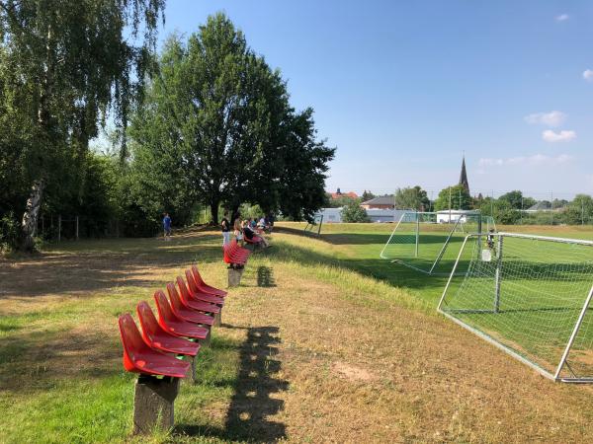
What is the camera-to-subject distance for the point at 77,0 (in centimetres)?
1608

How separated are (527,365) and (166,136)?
93.5ft

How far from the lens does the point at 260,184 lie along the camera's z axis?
110ft

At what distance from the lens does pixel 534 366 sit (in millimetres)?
6430

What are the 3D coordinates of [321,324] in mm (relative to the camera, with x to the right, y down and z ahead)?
(367, 1489, 6918)

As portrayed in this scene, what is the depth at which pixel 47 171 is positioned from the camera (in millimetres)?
15766

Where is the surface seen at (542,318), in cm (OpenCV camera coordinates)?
(540, 212, 1045)

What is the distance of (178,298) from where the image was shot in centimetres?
553

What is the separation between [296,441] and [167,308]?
2.04 metres

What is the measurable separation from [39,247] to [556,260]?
2342cm

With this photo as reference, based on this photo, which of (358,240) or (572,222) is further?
(572,222)

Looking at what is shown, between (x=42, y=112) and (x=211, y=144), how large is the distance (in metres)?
15.2

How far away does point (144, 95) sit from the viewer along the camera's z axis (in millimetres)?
19562

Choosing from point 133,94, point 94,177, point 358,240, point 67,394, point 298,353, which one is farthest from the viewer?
point 358,240

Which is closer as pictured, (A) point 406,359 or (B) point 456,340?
(A) point 406,359

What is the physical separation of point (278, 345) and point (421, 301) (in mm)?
6524

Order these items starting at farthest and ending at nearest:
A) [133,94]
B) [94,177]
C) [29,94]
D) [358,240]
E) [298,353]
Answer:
1. [358,240]
2. [94,177]
3. [133,94]
4. [29,94]
5. [298,353]

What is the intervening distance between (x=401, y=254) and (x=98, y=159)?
63.0 ft

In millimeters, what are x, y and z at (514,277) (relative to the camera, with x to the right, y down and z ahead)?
(7776, 1992, 16953)

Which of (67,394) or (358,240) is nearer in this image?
(67,394)

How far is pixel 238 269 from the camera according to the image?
9727 millimetres

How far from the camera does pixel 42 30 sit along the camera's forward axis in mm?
15625

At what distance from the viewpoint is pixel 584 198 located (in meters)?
57.4
